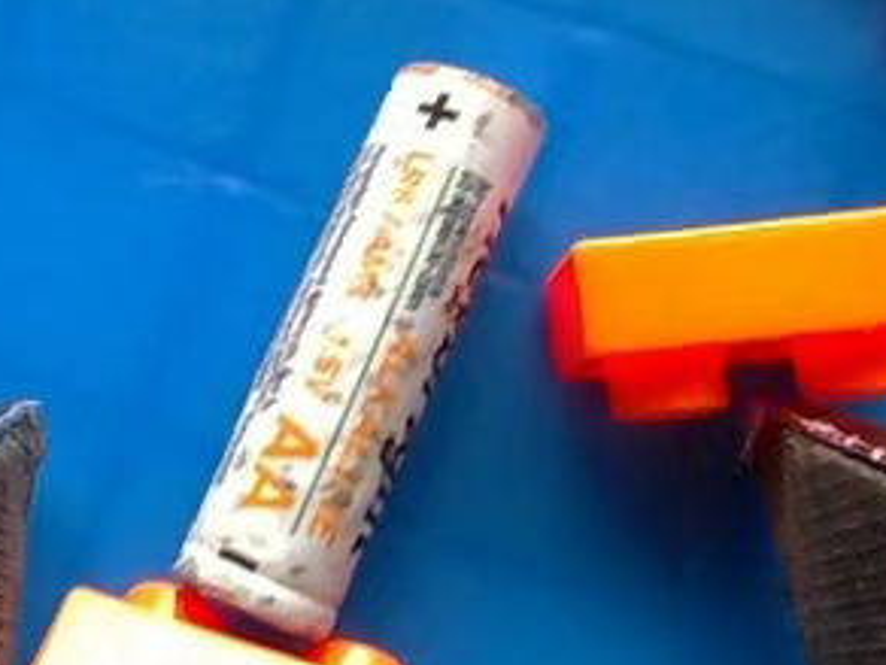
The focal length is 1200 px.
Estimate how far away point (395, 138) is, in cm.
10.6
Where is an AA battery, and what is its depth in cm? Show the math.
Location: (362, 350)
Edge pixels: (246, 612), (479, 74)
Span in pixels = √((479 - 246)² + (612 - 74)²) = 586 px
Real span ≈ 5.1 cm
Depth = focal length × real span / span in pixels = 1200 × 5.1 / 586 = 10.4 cm
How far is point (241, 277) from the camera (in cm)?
12.1
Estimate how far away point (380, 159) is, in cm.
10.6
